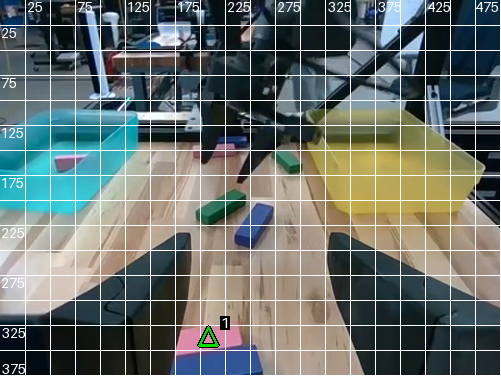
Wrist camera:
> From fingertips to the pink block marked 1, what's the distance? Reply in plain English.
The separation between the fingertips and the pink block marked 1 measures 0.201 m.
